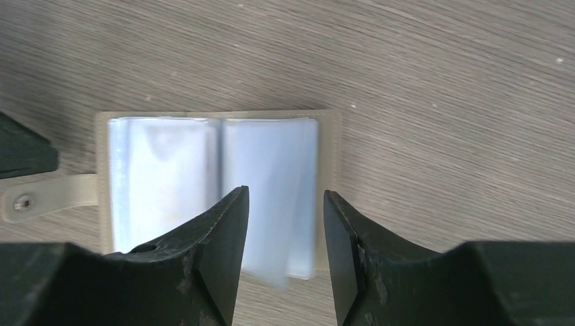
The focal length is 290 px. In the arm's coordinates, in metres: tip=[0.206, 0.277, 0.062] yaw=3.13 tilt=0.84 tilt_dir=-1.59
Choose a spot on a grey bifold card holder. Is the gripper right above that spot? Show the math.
Grey bifold card holder: at (176, 157)
Going straight down, the gripper lands at: (284, 187)
Offset right in the picture ≈ -0.068 m
Offset up in the picture ≈ 0.019 m
Picture right, in the arm's axes = (cos(yaw), sin(yaw)) = (cos(3.13), sin(3.13)) = (-1.000, 0.012)
Picture up, in the arm's axes = (-sin(yaw), cos(yaw)) = (-0.012, -1.000)
Move = offset right × picture right + offset up × picture up = -0.068 × (-1.000, 0.012) + 0.019 × (-0.012, -1.000) = (0.068, -0.020) m
New position = tip + move = (0.206, 0.277) + (0.068, -0.020) = (0.274, 0.257) m
Distance to move = √(0.068² + (-0.020)²) = 0.071 m
Lined up (within 0.02 m)? 0.071 ≥ 0.02, so no
